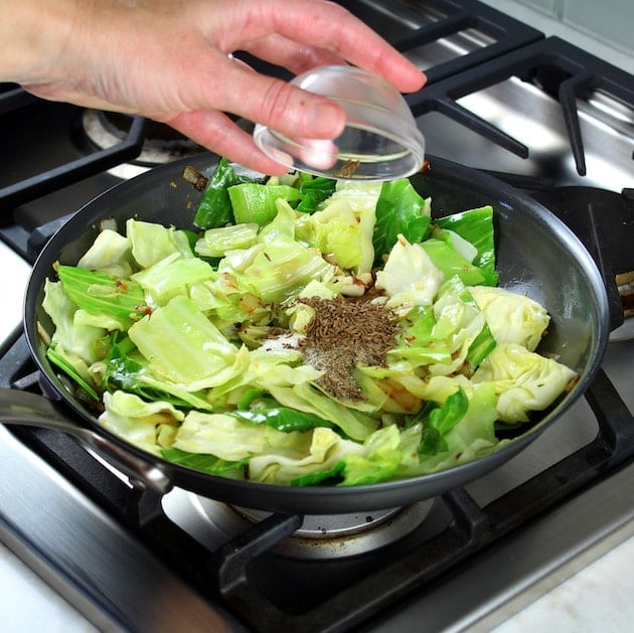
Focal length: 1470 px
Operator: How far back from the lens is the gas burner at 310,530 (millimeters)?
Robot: about 679 mm
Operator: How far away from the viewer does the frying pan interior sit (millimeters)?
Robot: about 777 mm
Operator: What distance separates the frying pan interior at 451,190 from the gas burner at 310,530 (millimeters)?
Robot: about 207 mm
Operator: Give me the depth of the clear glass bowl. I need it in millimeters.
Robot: about 682 mm
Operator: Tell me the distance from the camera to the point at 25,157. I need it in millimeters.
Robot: about 923 mm
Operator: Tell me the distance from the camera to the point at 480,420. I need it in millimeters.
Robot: about 667 mm
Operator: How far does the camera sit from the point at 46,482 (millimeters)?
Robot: about 684 mm
